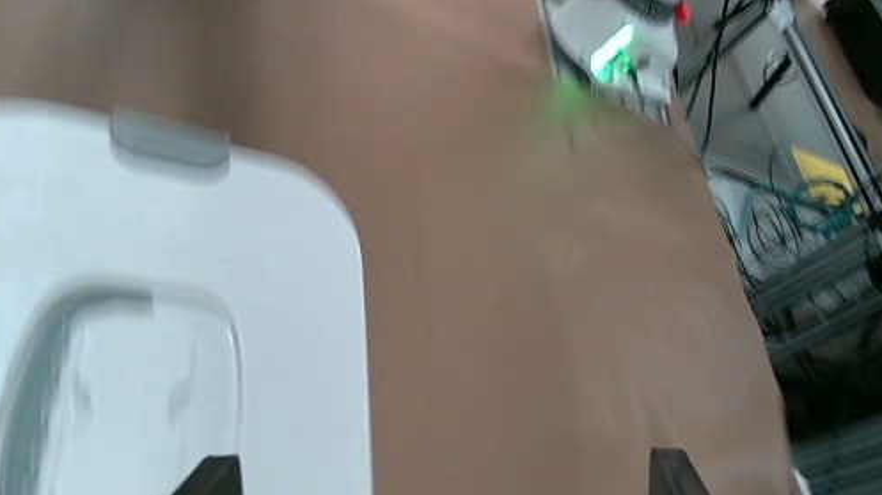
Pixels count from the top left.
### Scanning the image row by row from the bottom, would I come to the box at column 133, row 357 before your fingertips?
no

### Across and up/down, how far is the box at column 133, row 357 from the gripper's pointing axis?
left: 16.8cm, then down: 2.9cm

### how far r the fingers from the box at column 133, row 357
24.3cm

